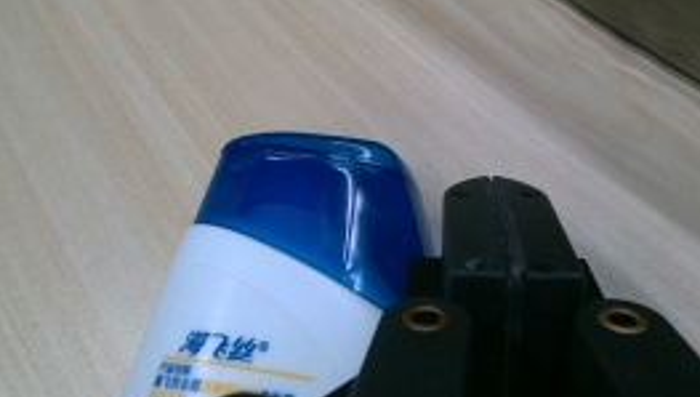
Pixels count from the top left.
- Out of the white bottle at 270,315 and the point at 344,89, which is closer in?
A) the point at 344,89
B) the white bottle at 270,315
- B)
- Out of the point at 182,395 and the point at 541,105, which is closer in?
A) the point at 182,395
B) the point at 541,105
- A)
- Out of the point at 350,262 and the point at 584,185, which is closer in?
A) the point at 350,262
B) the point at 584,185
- A)
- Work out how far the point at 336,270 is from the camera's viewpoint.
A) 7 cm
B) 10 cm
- B)
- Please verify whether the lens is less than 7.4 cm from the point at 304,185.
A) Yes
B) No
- B)
